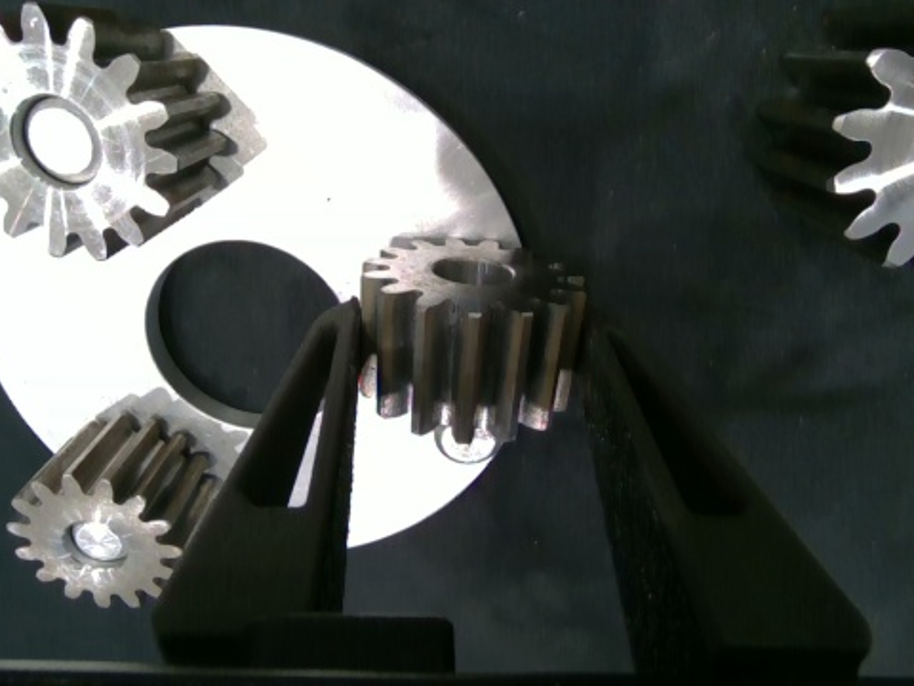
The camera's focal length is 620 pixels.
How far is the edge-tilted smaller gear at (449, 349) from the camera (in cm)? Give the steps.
Actual size ≈ 3.7 cm
Endpoints: (374, 349), (574, 349)
Size in pixels = 574 - 374 = 200 px
Distance = focal length * actual size / size in pixels = 620 * 3.7 / 200 = 11.5 cm
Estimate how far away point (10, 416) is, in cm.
17.2
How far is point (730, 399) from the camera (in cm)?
16.0
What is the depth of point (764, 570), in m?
0.069
